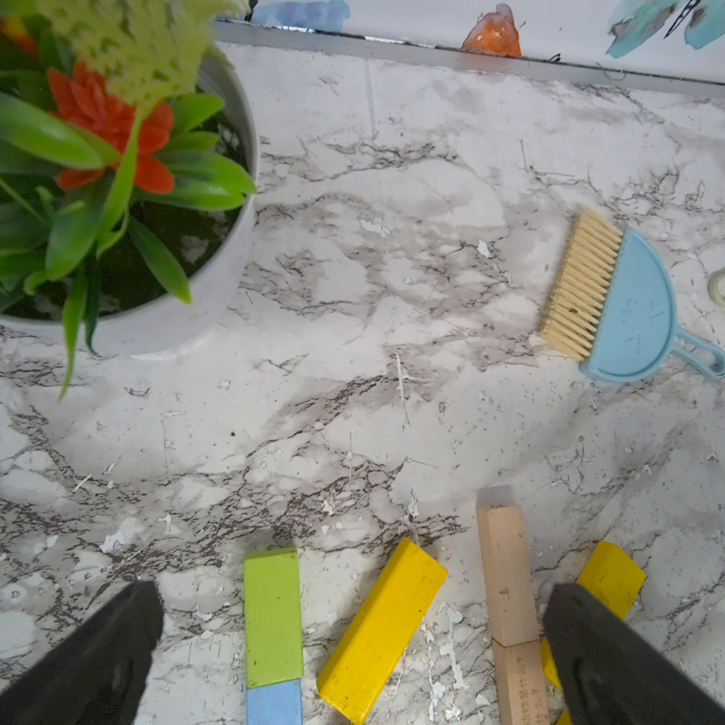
the potted plant located at (0, 149) side-to-side offset from the gripper axis ... 7.4 centimetres to the left
planar gripper move to the block located at (378, 635) ... 1.6 centimetres to the right and 14.1 centimetres down
fingertips to the block located at (378, 635) along approach axis ... 7.9 centimetres
the potted plant located at (0, 149) approach depth from the fingertips ... 3.4 centimetres
